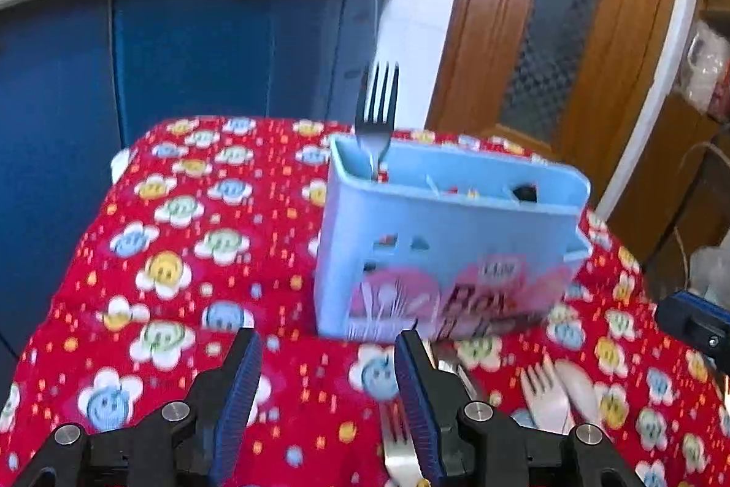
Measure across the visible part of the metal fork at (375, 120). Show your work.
Real size ≈ 2.3 cm
Edges: (355, 118), (394, 122)
Apparent size = √((394 − 355)² + (122 − 118)²) = 39 px
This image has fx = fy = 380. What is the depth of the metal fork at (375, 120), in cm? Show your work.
Depth = focal length × real size ÷ apparent size = 380 × 2.3 ÷ 39 = 22.4 cm
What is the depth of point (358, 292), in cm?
21.1
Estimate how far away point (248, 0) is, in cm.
72.6
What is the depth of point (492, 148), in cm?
51.3
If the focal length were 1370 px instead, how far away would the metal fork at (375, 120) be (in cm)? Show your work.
Depth = focal length × real size ÷ apparent size = 1370 × 2.3 ÷ 39 = 80.8 cm
